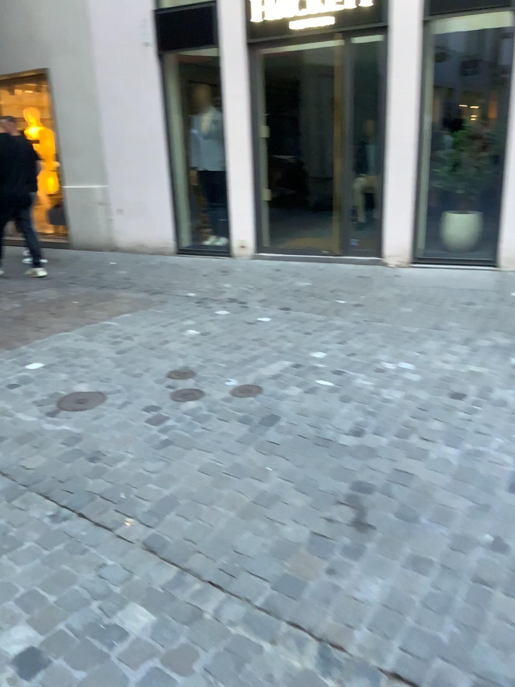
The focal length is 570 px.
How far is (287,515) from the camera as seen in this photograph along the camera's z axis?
211cm

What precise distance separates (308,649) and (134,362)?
2345 mm

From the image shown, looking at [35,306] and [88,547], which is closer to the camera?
[88,547]

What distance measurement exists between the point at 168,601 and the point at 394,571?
2.31ft

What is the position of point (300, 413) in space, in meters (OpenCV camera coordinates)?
(0.22, 0.38, 2.85)

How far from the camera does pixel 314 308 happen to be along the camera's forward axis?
4.64 meters

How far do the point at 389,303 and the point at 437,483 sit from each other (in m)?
2.67

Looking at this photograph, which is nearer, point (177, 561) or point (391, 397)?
point (177, 561)

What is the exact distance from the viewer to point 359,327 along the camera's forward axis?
413cm

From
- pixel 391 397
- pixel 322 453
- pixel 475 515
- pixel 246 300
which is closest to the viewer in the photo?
pixel 475 515

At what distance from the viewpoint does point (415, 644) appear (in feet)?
5.08

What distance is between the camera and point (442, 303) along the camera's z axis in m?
4.73

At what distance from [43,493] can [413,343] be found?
247cm

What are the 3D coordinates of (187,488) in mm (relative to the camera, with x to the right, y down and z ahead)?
(-273, 607, 2279)

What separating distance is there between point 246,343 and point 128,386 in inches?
36.4

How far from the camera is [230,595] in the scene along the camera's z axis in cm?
175

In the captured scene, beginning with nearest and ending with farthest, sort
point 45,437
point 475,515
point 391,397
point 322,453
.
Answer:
point 475,515
point 322,453
point 45,437
point 391,397

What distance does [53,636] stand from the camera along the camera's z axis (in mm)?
1606

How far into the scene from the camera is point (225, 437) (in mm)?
2652

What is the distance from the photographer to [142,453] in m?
2.55

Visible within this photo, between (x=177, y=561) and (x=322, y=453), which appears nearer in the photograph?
(x=177, y=561)

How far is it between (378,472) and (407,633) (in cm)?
80

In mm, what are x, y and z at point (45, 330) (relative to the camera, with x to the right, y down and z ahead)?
(-1596, -44, 4336)
